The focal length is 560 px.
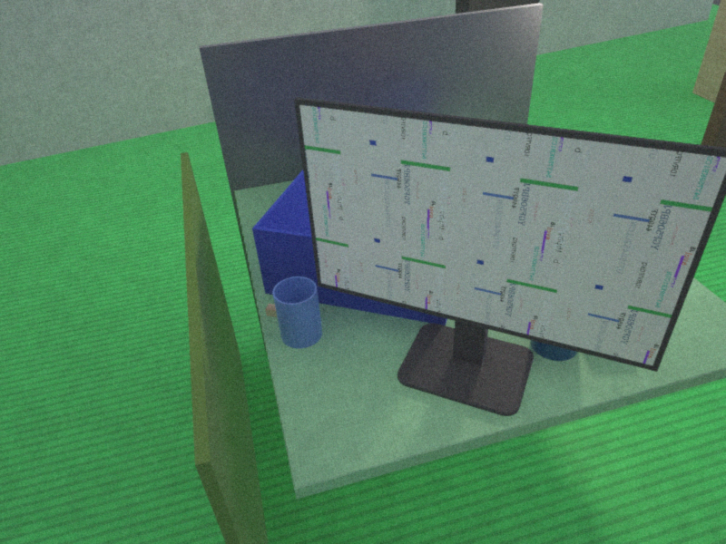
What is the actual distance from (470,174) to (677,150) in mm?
256

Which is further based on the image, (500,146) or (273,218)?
(273,218)

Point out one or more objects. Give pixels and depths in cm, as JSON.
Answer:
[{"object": "mug", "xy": [298, 315], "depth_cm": 104.2}, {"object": "monitor", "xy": [506, 237], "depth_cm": 83.0}]

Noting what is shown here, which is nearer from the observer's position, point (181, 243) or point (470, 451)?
point (470, 451)

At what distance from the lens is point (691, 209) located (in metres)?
0.697

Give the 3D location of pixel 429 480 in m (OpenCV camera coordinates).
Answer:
(0.187, 0.585, 1.572)

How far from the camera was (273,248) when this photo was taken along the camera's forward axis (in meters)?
1.145

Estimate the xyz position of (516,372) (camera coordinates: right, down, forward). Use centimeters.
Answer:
(27.5, 17.9, 100.3)

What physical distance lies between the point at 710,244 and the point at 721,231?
132 mm

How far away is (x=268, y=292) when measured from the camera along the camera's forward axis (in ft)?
4.029

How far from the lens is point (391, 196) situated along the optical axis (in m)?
0.875

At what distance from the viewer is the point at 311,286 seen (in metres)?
1.085

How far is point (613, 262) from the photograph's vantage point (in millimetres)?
782

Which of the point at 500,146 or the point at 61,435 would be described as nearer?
the point at 500,146

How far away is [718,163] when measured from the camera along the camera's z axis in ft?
2.147

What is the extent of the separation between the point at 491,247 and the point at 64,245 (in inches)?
94.36

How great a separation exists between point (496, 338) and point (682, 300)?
1.227ft

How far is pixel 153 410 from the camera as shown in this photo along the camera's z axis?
182.3 cm
